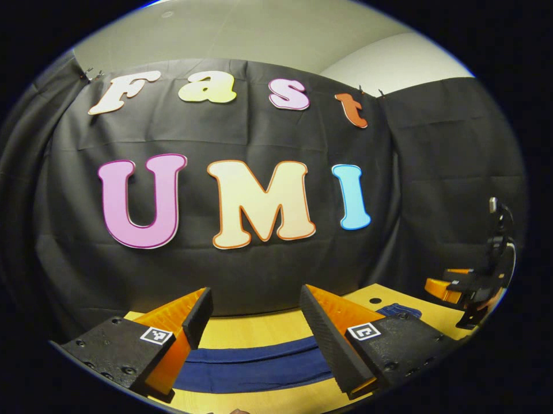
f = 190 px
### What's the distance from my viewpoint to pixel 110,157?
17.5 cm

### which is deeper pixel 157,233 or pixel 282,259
Pixel 282,259

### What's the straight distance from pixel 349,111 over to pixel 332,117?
7.5 cm

